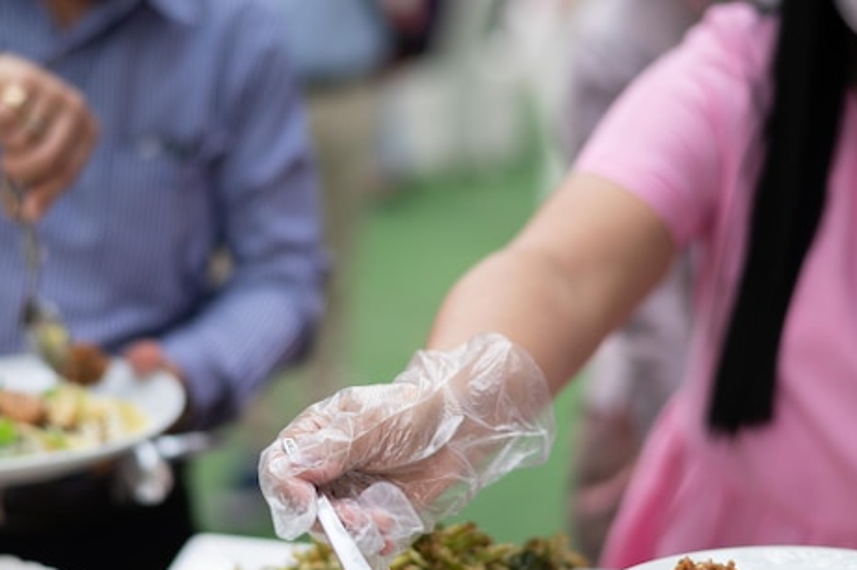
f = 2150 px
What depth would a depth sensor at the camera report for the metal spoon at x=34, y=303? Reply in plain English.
Close to 1.66 m.
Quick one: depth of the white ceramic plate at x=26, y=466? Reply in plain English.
Estimated at 1.42 m.
